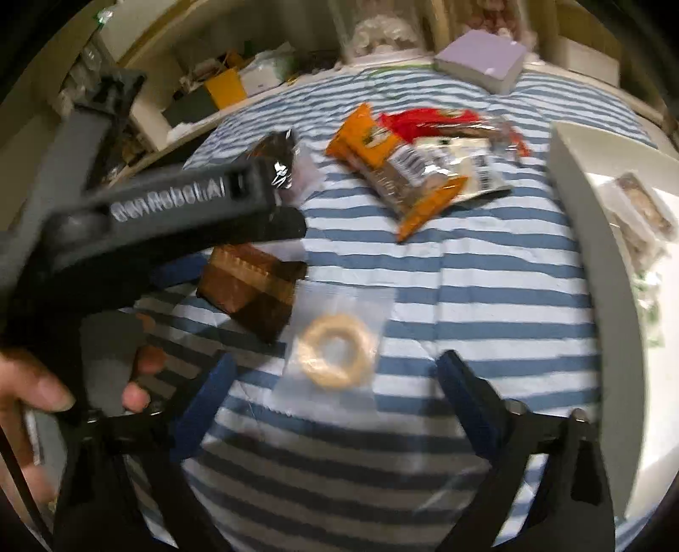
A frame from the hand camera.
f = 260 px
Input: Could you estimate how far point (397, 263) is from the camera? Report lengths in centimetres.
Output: around 15.1 centimeters
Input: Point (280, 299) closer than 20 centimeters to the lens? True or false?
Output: true
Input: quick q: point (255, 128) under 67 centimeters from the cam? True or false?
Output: true
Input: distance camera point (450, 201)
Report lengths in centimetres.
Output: around 14.5 centimeters
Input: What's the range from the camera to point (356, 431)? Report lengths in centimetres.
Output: around 11.1 centimeters
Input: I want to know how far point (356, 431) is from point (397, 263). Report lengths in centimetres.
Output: around 9.6 centimeters
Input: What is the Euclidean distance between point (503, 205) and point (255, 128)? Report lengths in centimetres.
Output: around 31.9 centimeters
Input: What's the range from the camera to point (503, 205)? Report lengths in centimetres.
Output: around 14.7 centimeters
